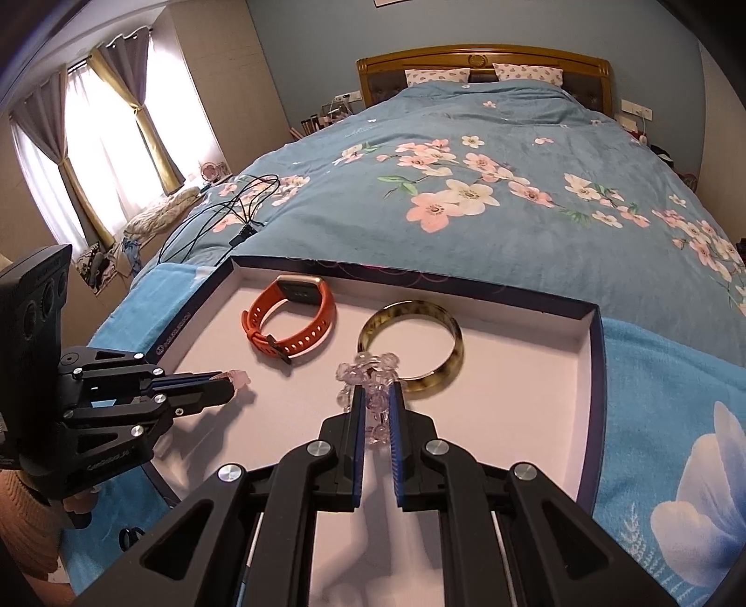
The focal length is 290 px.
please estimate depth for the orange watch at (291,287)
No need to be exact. Looks like 20 cm.
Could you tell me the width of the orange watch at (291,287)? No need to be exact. Roughly 6 cm.
